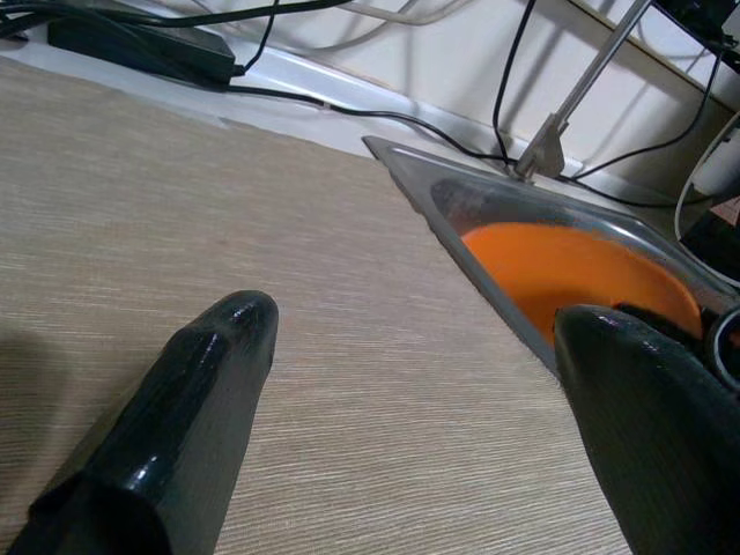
1. In this picture, how far from the camera is the spot at pixel 451,368, in centimeters? Return JSON.
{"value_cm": 22.9}
2. what depth is the spot at pixel 394,420 at
Measure in centimeters. Return JSON.
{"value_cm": 18.6}
3. What's the depth to the spot at pixel 645,141, in centimeters? Return JSON.
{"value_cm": 74.7}
4. Straight-line distance, the spot at pixel 631,199 to the spot at pixel 32,249, in centimeters? Return JSON.
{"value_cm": 87.3}
5. If I drew a straight line from the spot at pixel 451,368 to the spot at pixel 394,420, how long would it be, in centimeters? Return JSON.
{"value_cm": 5.4}
